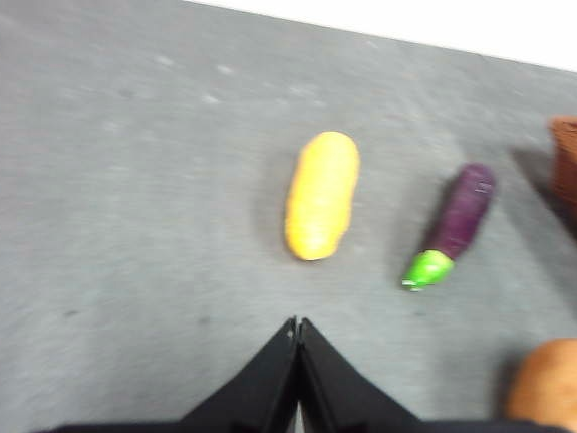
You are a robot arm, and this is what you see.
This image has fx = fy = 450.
How far do I shift left or right to line up with the dark purple eggplant at [456, 219]?
Answer: right 12.0 cm
What left-right and up-down translation of the end effector aligns it with the tan potato at [562, 395], leaving depth alone?
Answer: right 13.5 cm; down 8.3 cm
What's the distance from the claw tips to the yellow corn cob at [322, 194]?
Answer: 20.1 cm
Would moving the gripper 38 cm in its pointing direction leave it still before the dark purple eggplant at [456, 219]? Return a boolean.
Answer: false
Camera-to-tan potato at [562, 395] range?
Answer: 23.3 cm
